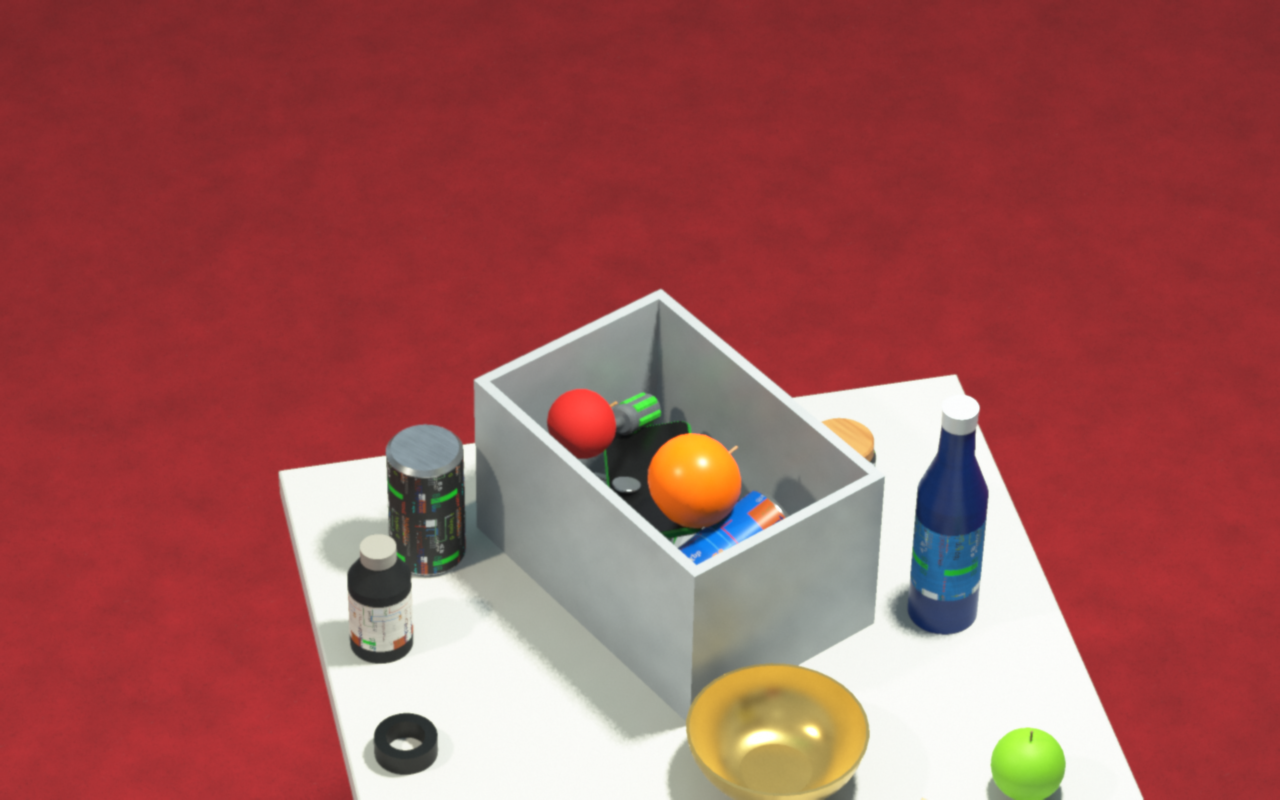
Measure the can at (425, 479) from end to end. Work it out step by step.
Real span ≈ 13.2 cm
Endpoints: (423, 425), (429, 574)
Apparent span = √((429 − 423)² + (574 − 425)²) = 149 px
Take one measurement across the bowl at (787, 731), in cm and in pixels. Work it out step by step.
Real span ≈ 14.9 cm
Endpoints: (686, 731), (869, 731)
Apparent span = 869 − 686 = 183 px
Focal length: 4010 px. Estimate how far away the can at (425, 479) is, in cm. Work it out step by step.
Depth = focal length × real span ÷ apparent span = 4010 × 13.2 ÷ 149 = 355.2 cm
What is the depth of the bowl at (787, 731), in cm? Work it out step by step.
Depth = focal length × real span ÷ apparent span = 4010 × 14.9 ÷ 183 = 326.5 cm
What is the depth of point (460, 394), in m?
4.55
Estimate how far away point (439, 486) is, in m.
3.37
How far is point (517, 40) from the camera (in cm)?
506.7
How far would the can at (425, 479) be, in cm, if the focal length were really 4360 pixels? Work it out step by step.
Depth = focal length × real span ÷ apparent span = 4360 × 13.2 ÷ 149 = 386.3 cm
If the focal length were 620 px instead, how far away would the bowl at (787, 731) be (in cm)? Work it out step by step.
Depth = focal length × real span ÷ apparent span = 620 × 14.9 ÷ 183 = 50.5 cm
